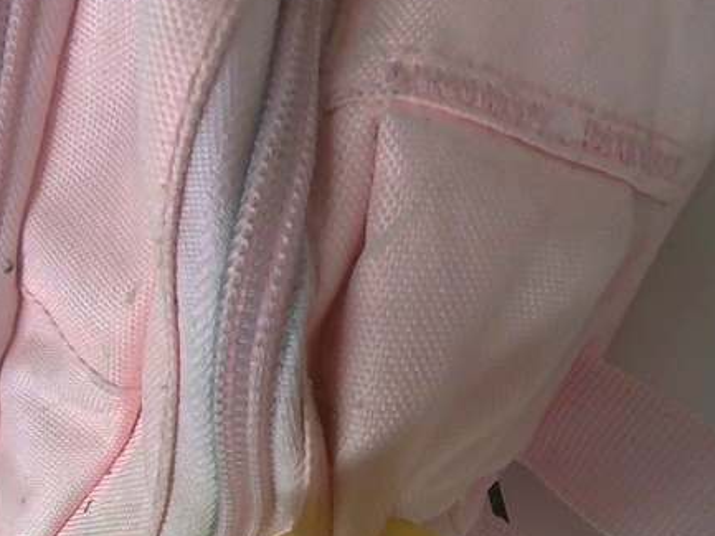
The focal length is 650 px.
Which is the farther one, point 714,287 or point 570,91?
point 714,287

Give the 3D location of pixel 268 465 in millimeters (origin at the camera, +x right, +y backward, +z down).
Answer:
(-11, -79, 25)

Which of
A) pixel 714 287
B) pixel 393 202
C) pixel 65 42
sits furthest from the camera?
pixel 714 287

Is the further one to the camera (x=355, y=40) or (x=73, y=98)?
(x=73, y=98)

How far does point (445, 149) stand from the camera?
2.79 inches

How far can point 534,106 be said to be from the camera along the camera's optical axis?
7.4 centimetres

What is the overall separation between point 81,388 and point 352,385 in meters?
0.051

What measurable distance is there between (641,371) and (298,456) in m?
0.089

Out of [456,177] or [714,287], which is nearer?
[456,177]

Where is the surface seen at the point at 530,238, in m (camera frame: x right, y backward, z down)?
(0.020, -0.075, -0.003)

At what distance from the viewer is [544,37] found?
0.075 meters

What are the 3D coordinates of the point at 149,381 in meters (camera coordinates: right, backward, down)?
(-0.028, -0.086, 0.015)

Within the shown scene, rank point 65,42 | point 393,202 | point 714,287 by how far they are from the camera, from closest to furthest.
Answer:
point 393,202, point 65,42, point 714,287

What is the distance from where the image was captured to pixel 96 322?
0.316ft

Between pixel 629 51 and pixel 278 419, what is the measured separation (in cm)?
6.0

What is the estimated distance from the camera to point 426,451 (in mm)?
78

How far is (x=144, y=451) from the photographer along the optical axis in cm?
9.1

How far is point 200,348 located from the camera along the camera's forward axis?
0.076 metres

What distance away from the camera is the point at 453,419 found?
78mm

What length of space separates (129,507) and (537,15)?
0.087m

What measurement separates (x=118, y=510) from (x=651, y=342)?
0.352ft

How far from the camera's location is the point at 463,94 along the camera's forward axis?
2.80 inches

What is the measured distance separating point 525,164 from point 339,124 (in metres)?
0.021
